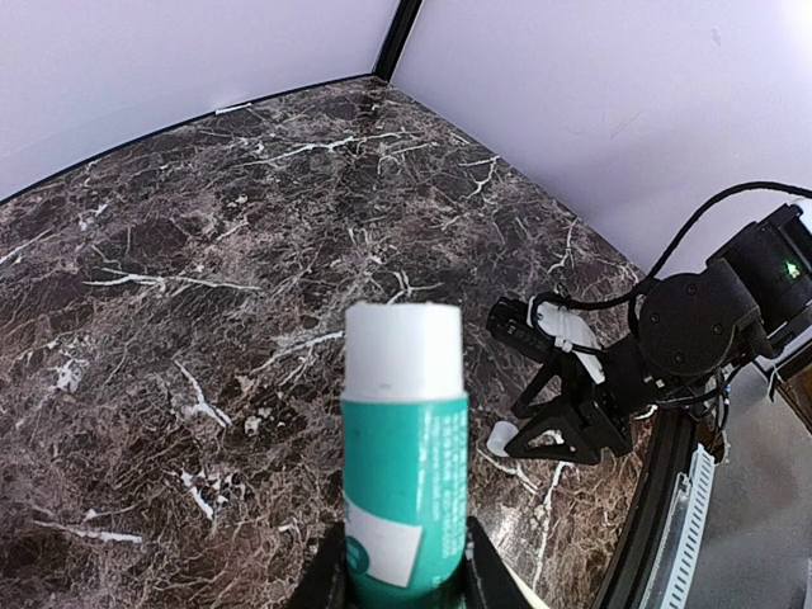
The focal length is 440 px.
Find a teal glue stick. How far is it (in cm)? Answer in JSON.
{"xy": [404, 400], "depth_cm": 7.1}
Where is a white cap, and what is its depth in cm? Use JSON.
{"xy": [404, 348], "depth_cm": 7.3}
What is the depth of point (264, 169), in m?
0.494
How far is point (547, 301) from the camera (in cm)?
31.7
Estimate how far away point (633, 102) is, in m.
0.592
